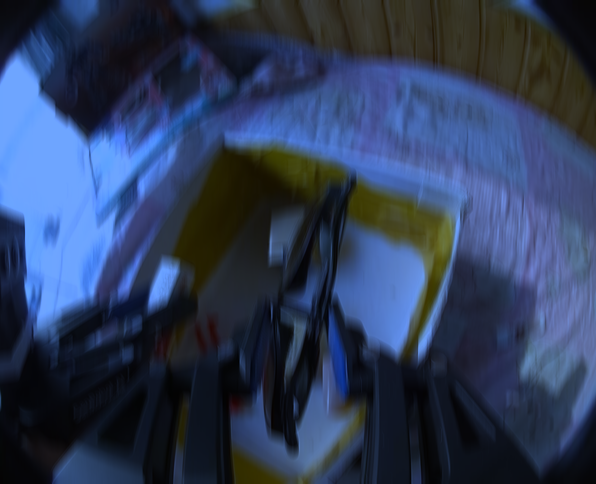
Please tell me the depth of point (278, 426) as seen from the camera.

The camera is 0.093 meters from point (278, 426).

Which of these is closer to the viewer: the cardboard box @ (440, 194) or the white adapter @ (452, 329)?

That would be the cardboard box.

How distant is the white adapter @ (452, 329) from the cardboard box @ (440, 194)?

Just about 0.132 meters.

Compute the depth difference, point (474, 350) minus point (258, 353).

by 0.083 meters

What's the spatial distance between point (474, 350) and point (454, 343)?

About 0.037 meters.

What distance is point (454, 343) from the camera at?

About 0.164 meters.

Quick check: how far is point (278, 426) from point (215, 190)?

I get 0.218 meters.

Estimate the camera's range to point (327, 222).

Roughly 0.117 meters from the viewpoint.

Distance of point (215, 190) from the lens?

About 0.229 meters.

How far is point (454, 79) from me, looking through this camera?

Roughly 0.272 meters from the viewpoint.

